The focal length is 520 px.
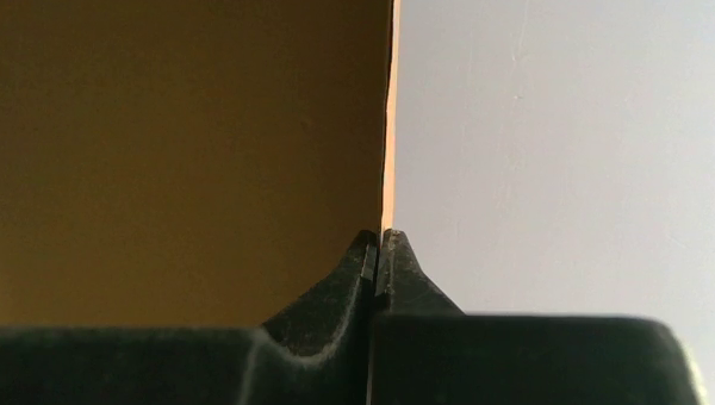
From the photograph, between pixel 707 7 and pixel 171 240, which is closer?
pixel 171 240

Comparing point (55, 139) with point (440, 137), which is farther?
point (440, 137)

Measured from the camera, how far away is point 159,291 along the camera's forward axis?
8.04 inches

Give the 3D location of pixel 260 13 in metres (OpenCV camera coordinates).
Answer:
(-0.031, -0.061, 0.167)

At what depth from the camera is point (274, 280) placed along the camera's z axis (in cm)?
19.5

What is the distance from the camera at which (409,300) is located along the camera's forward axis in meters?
0.090

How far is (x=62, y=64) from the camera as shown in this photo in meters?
0.184

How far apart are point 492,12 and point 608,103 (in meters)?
0.157

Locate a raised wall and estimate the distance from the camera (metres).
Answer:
(138, 67), 0.180 metres

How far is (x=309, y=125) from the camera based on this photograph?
0.175m

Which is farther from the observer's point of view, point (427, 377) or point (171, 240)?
point (171, 240)

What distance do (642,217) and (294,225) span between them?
0.506 metres

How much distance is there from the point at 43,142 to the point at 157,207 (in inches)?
1.82

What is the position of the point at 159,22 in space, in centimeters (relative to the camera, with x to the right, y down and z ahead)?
(-6.5, -6.0, 17.5)

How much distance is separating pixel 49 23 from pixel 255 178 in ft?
0.283

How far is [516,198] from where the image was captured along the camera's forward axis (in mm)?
565

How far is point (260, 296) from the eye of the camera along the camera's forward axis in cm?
19.8

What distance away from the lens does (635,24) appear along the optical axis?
1.620 ft
